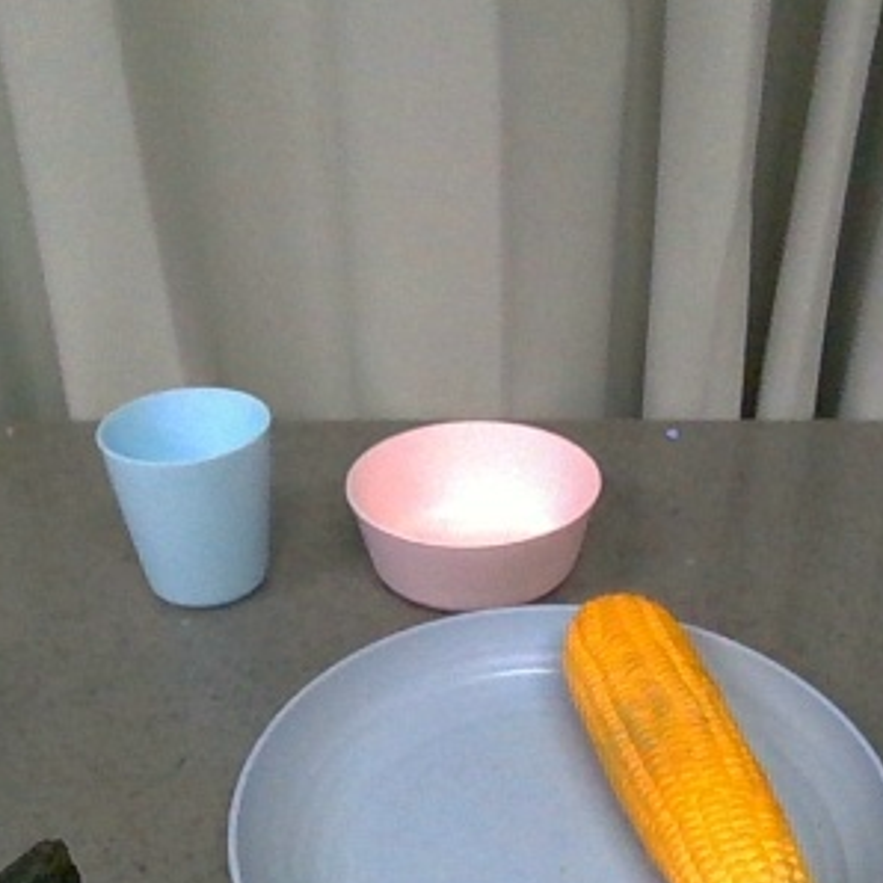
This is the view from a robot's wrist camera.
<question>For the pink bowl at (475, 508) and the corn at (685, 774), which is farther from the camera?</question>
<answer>The pink bowl.</answer>
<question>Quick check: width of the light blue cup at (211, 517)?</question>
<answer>6.6 cm.</answer>
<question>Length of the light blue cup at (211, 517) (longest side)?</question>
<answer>10.3 cm.</answer>
